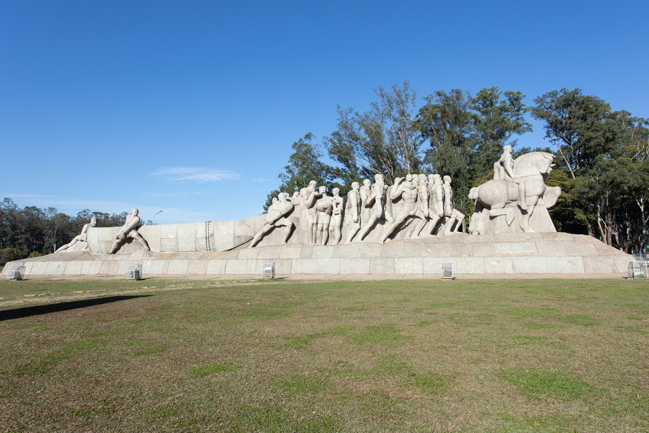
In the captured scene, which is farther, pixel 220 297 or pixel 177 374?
pixel 220 297

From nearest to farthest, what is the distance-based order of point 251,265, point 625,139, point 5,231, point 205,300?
point 205,300 < point 251,265 < point 625,139 < point 5,231

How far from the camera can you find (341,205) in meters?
17.5

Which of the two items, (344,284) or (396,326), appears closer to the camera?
(396,326)

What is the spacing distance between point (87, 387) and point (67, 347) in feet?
4.95

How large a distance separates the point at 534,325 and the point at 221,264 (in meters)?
13.2

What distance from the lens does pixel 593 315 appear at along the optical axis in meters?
5.93

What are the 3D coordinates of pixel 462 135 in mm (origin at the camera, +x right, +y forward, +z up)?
(11025, 35703, 6449)

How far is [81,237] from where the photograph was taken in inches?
815

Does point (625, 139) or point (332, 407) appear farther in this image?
point (625, 139)

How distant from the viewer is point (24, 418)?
109 inches

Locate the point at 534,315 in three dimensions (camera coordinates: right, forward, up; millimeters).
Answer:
(2801, 5985, -1327)

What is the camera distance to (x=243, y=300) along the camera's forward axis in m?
8.20

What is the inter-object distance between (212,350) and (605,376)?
3401 mm

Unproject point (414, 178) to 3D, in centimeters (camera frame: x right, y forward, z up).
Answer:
(349, 1740, 148)

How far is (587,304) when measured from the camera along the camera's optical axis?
6.83 metres

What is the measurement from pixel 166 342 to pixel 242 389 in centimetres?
186

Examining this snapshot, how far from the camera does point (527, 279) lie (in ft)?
37.7

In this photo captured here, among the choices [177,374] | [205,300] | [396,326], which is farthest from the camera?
[205,300]

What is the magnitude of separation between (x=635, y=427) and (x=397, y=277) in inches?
409

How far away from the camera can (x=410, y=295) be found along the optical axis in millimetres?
8580

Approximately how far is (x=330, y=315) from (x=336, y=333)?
1.20 m

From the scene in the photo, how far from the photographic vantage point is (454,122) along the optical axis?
35976 mm
